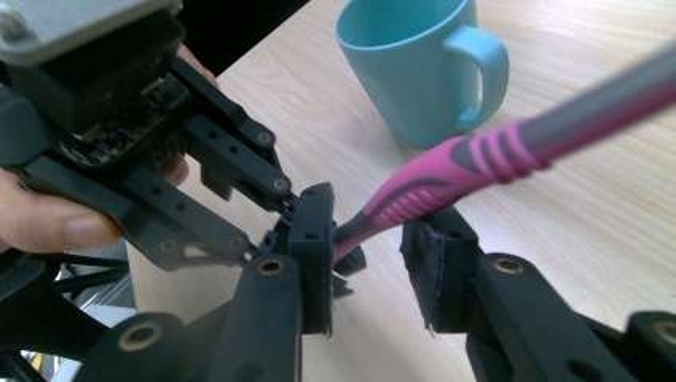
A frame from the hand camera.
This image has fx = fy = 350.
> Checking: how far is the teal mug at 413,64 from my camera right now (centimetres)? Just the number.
19.9
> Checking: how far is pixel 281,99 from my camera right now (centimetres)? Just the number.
39.2
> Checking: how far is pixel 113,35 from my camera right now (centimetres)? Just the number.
10.6
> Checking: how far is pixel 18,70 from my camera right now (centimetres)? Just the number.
9.4
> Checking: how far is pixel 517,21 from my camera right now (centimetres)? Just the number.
30.1
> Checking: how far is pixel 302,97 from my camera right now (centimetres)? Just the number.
37.6
